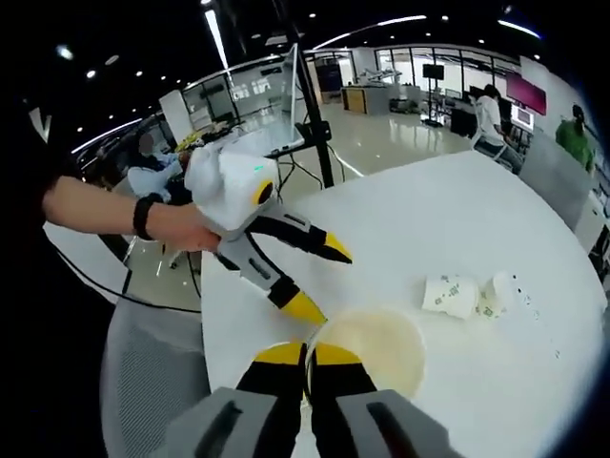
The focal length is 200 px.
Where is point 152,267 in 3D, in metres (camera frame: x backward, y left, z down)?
(-1.795, 1.751, 0.259)

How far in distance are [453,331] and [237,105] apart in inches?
245.90

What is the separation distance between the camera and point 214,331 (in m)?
0.314

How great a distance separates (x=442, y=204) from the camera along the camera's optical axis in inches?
16.60

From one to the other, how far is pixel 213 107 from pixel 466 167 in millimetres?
6055

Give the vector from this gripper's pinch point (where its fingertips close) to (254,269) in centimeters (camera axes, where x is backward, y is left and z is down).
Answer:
(-5.4, 6.0, -3.2)

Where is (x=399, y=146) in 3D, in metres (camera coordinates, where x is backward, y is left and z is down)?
(-2.383, -1.344, -1.410)

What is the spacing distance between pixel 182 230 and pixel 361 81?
5154 mm

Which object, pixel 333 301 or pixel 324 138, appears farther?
pixel 324 138

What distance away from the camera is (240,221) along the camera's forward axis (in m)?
0.166

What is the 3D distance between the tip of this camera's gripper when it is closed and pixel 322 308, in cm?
19.2

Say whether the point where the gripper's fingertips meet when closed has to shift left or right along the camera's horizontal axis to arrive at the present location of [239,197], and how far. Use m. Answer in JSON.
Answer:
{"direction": "left", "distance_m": 0.063}

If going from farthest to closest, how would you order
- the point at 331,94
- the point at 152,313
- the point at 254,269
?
the point at 331,94 → the point at 152,313 → the point at 254,269

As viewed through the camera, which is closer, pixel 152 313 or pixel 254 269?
pixel 254 269

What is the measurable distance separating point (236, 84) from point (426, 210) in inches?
238.44

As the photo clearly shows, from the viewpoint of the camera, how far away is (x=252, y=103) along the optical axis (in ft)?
14.765

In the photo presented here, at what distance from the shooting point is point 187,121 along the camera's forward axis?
3969 mm

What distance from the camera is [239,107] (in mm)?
4481

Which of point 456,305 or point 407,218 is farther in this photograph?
point 407,218

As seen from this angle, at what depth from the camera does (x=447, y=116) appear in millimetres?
2942

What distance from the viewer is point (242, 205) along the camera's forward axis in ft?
0.504

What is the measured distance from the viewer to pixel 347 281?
0.338 meters

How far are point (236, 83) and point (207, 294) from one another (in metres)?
6.062

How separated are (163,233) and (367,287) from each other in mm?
314

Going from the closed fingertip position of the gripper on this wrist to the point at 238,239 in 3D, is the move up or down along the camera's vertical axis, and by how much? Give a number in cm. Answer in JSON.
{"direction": "up", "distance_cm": 6.0}

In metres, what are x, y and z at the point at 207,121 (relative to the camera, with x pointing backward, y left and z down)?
(-4.415, 2.816, -3.529)

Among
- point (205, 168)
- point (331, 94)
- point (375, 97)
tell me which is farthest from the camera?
point (331, 94)
